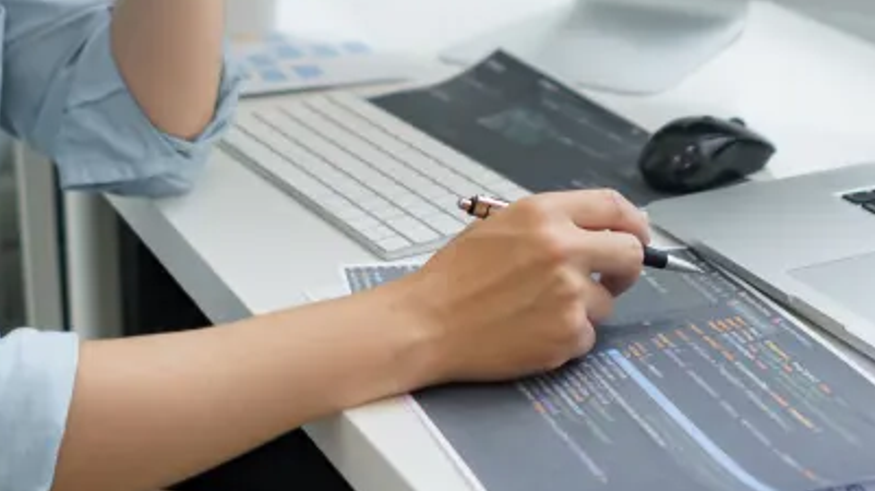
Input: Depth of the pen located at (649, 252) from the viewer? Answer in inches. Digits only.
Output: 62.8
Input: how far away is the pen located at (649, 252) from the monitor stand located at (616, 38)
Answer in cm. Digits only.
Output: 44.5
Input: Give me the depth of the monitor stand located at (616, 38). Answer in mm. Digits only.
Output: 2029
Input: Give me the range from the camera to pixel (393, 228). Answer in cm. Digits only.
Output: 168.2
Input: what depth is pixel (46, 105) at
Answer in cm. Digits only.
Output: 183.3
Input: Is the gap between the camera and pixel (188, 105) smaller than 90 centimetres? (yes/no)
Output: No
